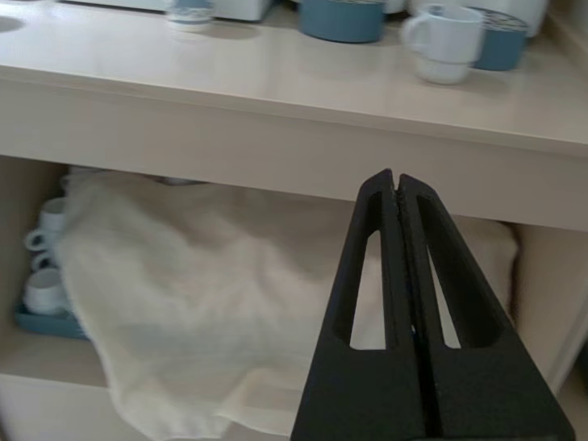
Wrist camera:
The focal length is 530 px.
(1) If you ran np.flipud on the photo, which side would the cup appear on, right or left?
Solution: right
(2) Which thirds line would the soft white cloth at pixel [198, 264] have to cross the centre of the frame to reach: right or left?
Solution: right
